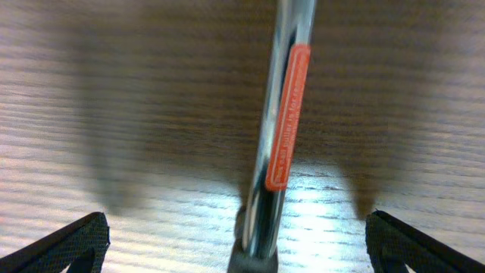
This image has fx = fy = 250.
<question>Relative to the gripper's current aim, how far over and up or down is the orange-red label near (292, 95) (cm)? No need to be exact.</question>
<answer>right: 1 cm / up: 5 cm</answer>
